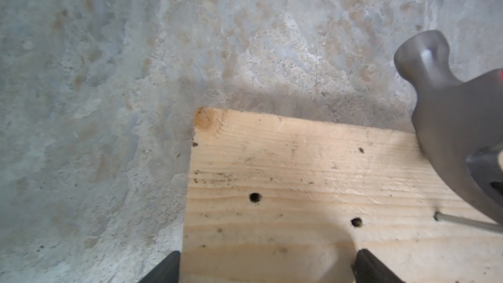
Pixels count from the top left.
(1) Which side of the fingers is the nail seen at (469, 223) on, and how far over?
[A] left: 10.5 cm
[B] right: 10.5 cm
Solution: B
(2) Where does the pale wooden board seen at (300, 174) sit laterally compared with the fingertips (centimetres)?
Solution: right: 1.5 cm
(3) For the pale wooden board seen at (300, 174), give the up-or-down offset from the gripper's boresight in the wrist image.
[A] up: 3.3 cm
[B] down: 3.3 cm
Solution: A
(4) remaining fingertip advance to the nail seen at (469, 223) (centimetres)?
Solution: 1.1 cm
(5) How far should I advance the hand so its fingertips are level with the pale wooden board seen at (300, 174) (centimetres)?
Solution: 1.6 cm
